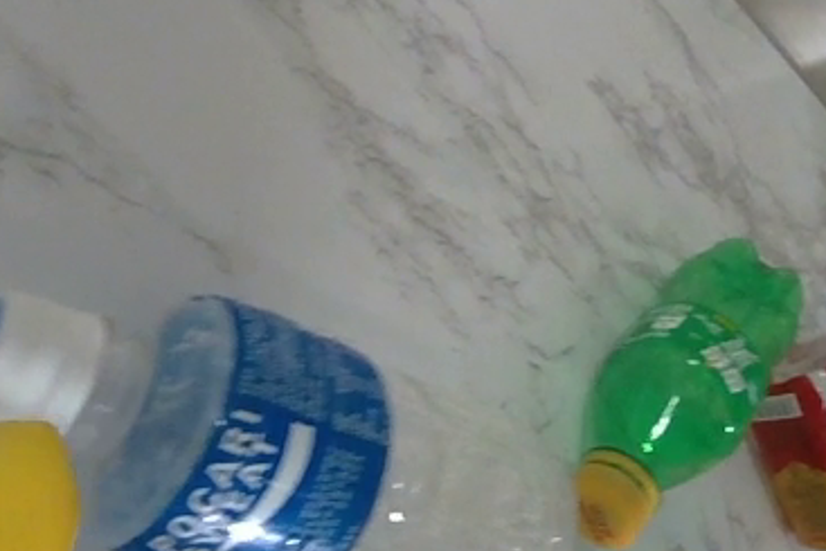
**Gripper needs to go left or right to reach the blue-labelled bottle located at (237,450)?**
Relative to my fingers, the blue-labelled bottle located at (237,450) is on my left.

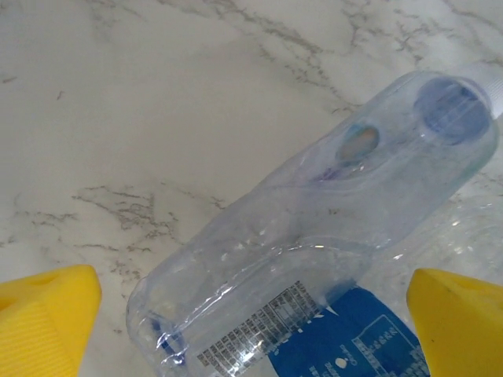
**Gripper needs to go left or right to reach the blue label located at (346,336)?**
Relative to my fingers, the blue label located at (346,336) is on my right.

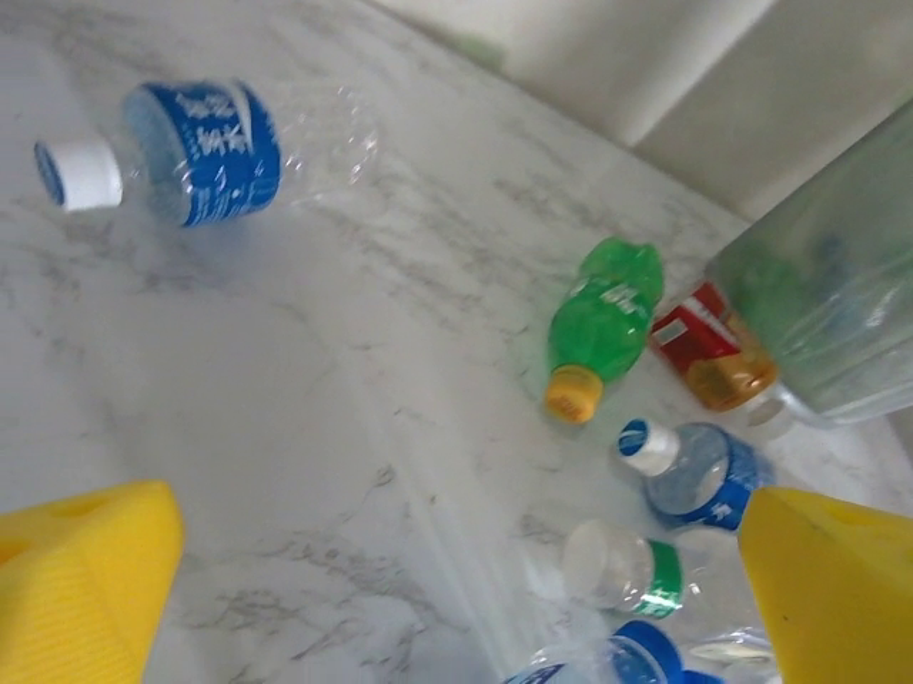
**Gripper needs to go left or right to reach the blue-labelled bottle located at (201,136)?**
Relative to my fingers, the blue-labelled bottle located at (201,136) is on my left.

